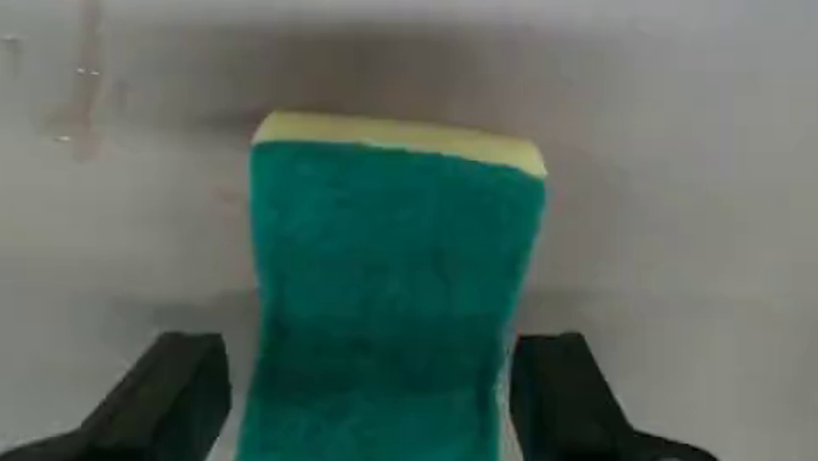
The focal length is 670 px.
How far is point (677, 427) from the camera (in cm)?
20.3
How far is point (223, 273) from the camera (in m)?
0.185
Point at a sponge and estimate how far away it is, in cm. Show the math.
Position in the image: (396, 228)
Edge pixels: (263, 313), (505, 337)
Apparent span = sqrt((505 - 263)^2 + (337 - 313)^2) = 243 px
Actual span: about 5.8 cm
Distance = focal length * actual span / apparent span = 670 * 5.8 / 243 = 16.0 cm
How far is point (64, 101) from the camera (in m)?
0.171
